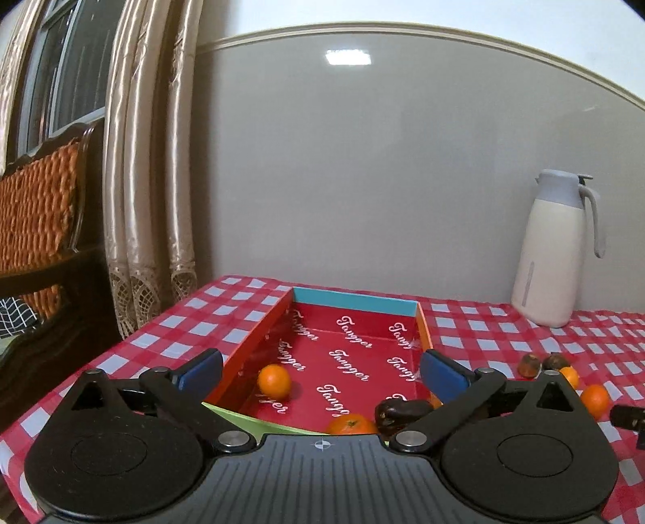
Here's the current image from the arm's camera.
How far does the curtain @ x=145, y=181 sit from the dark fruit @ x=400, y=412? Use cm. About 58.3 centimetres, straight-line.
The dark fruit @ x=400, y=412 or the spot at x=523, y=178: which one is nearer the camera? The dark fruit @ x=400, y=412, I think.
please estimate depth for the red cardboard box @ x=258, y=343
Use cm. Roughly 28.6 centimetres.
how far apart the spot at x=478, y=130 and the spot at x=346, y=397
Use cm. Just about 51.9 centimetres.
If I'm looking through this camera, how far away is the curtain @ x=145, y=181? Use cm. It's roughly 51.1 centimetres from the lens.
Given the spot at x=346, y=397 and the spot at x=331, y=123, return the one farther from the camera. The spot at x=331, y=123, it's more distant.
